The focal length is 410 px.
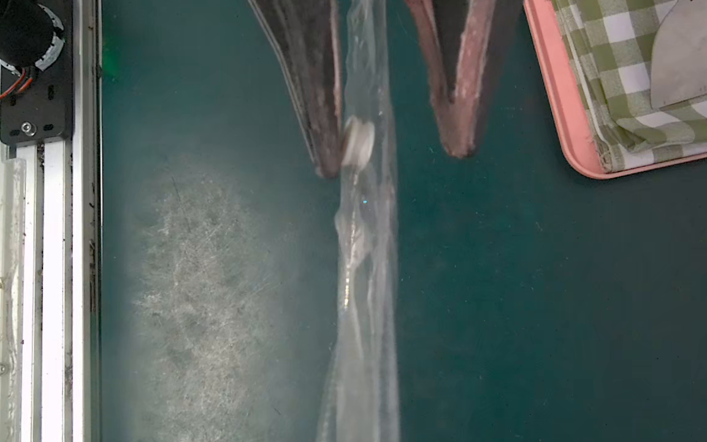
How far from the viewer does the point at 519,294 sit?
0.368 m

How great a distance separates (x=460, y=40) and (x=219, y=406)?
35.8cm

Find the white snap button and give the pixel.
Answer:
(357,140)

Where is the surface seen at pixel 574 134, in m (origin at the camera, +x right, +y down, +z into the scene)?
(0.206, -0.074, 0.396)

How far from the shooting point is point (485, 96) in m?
0.098

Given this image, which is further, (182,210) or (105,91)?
(105,91)

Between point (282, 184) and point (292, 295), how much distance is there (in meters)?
0.100

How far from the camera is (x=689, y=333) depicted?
35.4 centimetres

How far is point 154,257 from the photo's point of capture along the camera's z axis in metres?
0.394

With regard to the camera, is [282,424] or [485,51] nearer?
[485,51]

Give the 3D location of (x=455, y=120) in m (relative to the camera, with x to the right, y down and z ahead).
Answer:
(0.024, -0.022, 0.101)

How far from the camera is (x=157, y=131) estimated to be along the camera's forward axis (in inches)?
16.72

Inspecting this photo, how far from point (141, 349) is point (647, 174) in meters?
0.490

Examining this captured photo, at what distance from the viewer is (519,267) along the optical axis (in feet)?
1.226

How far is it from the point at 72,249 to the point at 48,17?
0.688 ft

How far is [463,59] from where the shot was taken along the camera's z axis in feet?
0.309

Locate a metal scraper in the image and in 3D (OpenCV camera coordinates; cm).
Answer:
(699, 48), at (31.0, -14.3, 38.6)

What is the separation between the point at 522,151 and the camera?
398mm

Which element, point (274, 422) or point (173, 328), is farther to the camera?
point (173, 328)
